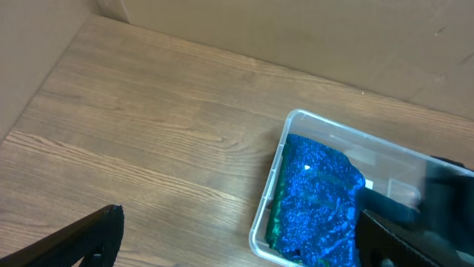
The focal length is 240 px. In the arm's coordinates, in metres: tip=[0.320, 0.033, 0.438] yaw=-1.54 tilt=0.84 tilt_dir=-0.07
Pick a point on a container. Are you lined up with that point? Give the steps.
Container: pixel (267, 202)
Where the gripper would land, going straight down: (213, 228)
Error right in the picture ≈ 0.095 m
Error up in the picture ≈ 0.046 m
Picture right, in the arm's axes = (cos(yaw), sin(yaw)) = (cos(-1.54), sin(-1.54)) = (0.031, -1.000)
Picture up, in the arm's axes = (-sin(yaw), cos(yaw)) = (1.000, 0.031)
Move = error right * picture right + error up * picture up = 0.095 * (0.031, -1.000) + 0.046 * (1.000, 0.031) = (0.049, -0.094) m
Goal = tip + move = (0.320, 0.033) + (0.049, -0.094) = (0.369, -0.061) m
Length of the move = sqrt(0.049^2 + (-0.094)^2) = 0.106 m
Lined up (within 0.02 m)? 0.106 >= 0.02, so no
